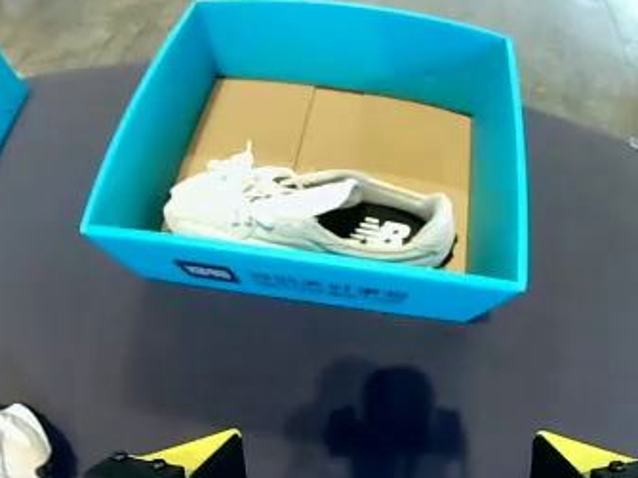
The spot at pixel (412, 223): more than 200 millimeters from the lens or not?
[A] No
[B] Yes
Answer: [B]
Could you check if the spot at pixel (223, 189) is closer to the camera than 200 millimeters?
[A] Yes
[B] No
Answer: [B]
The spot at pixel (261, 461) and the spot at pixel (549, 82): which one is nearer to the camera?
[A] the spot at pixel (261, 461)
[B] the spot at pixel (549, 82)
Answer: [A]
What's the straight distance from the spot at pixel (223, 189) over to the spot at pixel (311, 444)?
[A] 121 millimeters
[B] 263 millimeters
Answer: [B]
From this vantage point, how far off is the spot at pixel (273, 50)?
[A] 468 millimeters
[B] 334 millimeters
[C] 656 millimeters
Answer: [A]
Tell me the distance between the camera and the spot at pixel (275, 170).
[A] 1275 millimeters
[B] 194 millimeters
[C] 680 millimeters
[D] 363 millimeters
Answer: [D]
